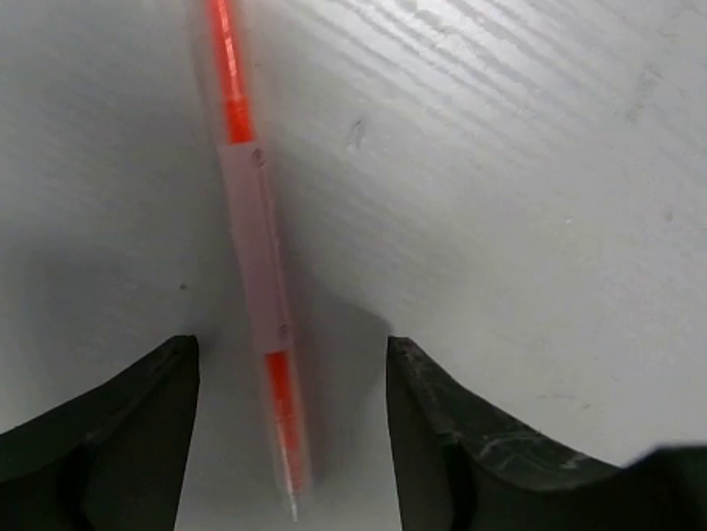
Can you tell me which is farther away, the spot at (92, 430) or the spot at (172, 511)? The spot at (172, 511) lies farther out.
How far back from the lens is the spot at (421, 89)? Depth: 13.5 cm.
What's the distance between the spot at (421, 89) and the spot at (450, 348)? Around 6.4 cm, point to point.
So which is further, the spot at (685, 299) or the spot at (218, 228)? Probably the spot at (685, 299).
